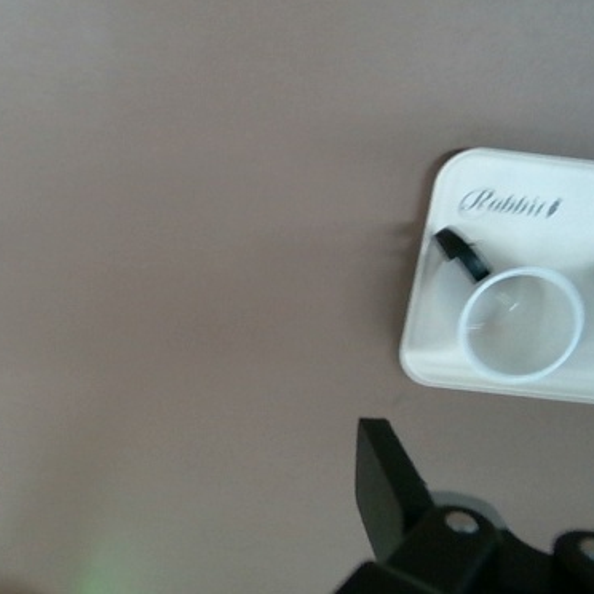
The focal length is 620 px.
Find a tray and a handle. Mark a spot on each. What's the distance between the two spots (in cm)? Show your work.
Tray: pixel (564, 214), depth ≈ 54.2 cm
Handle: pixel (454, 246), depth ≈ 50.8 cm
Offset across the image ≈ 11.4 cm
Depth offset = 54.2 - 50.8 = 3.4 cm
Distance = √(offset across the image² + depth offset²) = √(11.4² + 3.4²) = 11.9 cm
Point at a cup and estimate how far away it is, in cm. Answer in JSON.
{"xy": [521, 315], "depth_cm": 55.6}
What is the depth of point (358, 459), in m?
0.149
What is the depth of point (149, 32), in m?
0.512
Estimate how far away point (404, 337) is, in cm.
56.3
